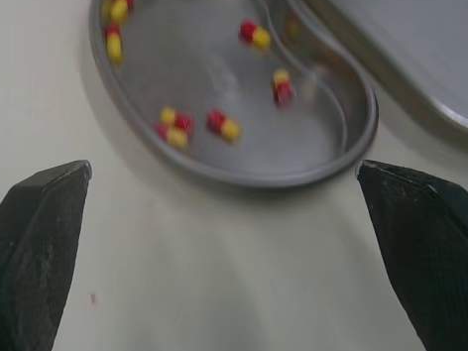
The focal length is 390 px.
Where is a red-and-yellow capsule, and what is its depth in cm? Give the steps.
Pixel: (253, 34)
Edge pixels: (241, 27), (270, 44)
Apparent size = √((270 - 241)² + (44 - 27)²) = 34 px
Actual size ≈ 1.8 cm
Depth = focal length · actual size / apparent size = 390 · 1.8 / 34 = 20.6 cm
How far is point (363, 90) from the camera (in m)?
0.176
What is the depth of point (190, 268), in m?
0.142
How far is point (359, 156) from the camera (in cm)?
15.6
